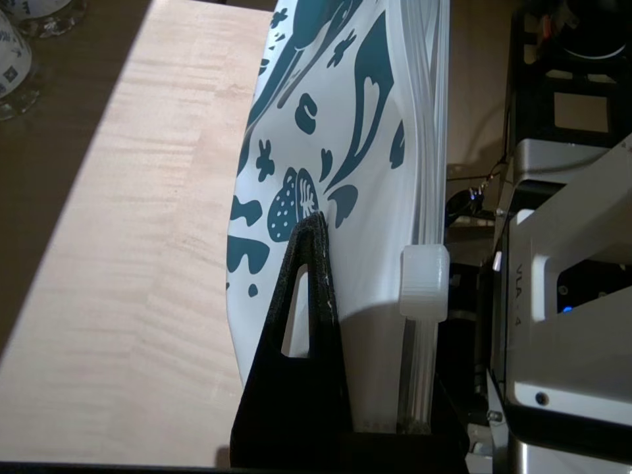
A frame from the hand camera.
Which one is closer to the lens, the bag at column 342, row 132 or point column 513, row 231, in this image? The bag at column 342, row 132.
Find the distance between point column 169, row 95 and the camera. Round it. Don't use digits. Thirty-two centimetres.
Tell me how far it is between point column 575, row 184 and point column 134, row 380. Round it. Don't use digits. Thirty-five centimetres.
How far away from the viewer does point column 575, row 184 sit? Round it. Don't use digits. Thirty-five centimetres.
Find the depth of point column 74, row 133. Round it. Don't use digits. Thirty-one centimetres.
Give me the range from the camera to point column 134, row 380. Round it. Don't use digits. Twenty-five centimetres.
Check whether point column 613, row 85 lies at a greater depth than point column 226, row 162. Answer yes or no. Yes.
